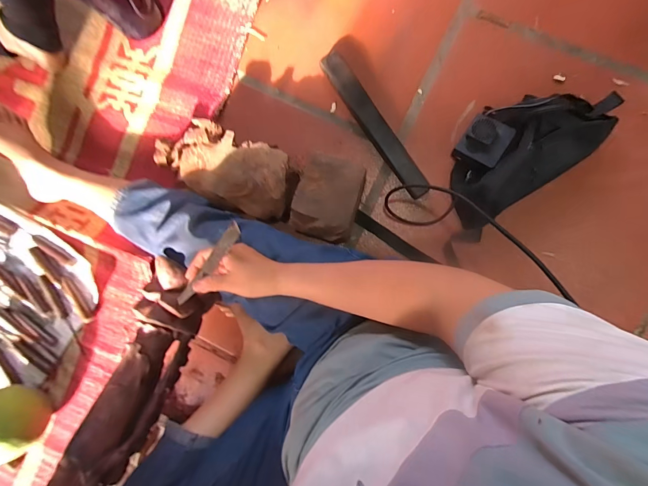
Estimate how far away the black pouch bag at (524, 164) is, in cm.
55.4
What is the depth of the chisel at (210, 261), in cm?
44.8
